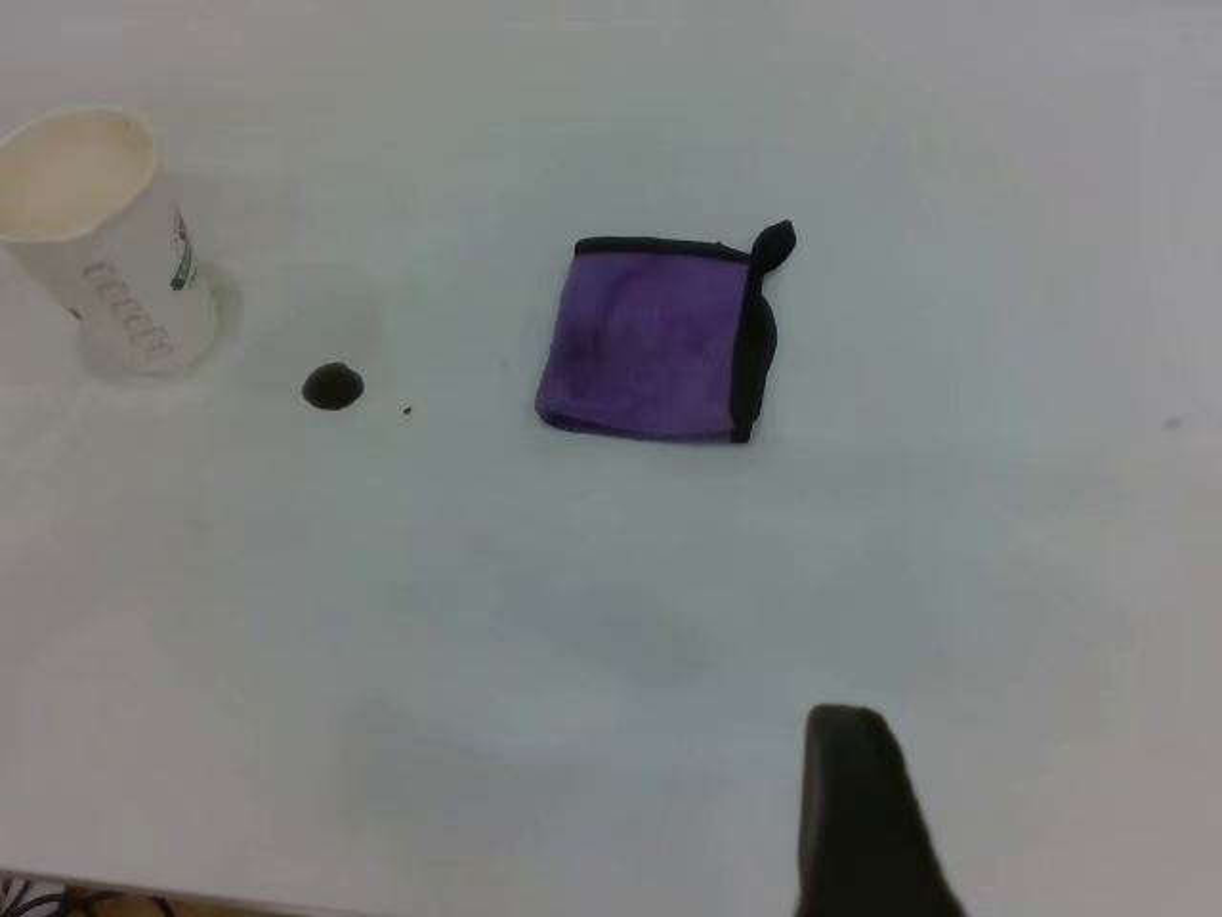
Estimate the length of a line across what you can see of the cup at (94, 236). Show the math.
True size ≈ 13.2 cm
Endpoints: (50, 115), (145, 372)
Size in the image = √((145 − 50)² + (372 − 115)²) = 274 px
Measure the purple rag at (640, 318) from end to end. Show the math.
True size ≈ 11.4 cm
Endpoints: (560, 303), (774, 344)
Size in the image = √((774 − 560)² + (344 − 303)²) = 218 px
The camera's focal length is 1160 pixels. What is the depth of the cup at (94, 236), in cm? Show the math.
Depth = focal length × true size ÷ size in the image = 1160 × 13.2 ÷ 274 = 55.9 cm
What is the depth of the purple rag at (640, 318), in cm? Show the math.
Depth = focal length × true size ÷ size in the image = 1160 × 11.4 ÷ 218 = 60.7 cm
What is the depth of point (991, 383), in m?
0.574
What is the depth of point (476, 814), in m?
0.480
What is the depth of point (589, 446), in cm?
57.3
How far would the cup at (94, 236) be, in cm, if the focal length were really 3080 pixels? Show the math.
Depth = focal length × true size ÷ size in the image = 3080 × 13.2 ÷ 274 = 148.4 cm
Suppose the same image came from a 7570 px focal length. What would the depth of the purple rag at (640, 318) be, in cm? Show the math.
Depth = focal length × true size ÷ size in the image = 7570 × 11.4 ÷ 218 = 395.9 cm
